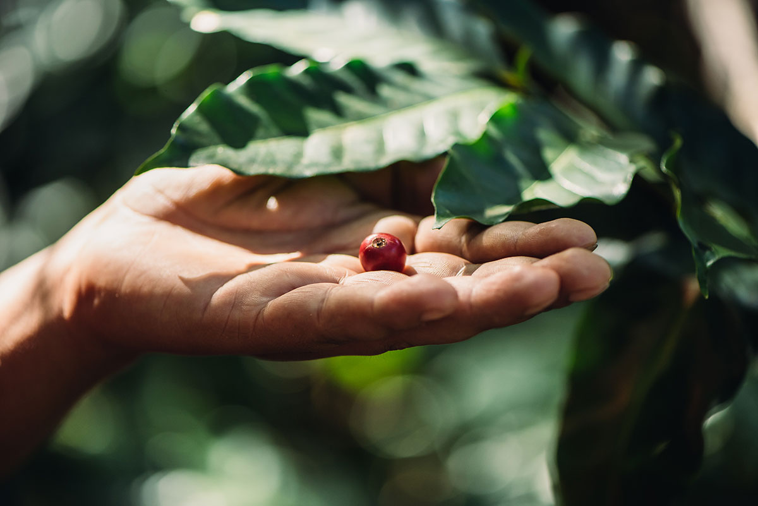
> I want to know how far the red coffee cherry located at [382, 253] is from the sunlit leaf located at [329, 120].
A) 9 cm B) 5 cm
B)
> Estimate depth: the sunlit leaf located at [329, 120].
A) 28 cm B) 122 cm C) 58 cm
A)
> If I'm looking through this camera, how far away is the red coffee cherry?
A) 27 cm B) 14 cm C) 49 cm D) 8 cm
A)
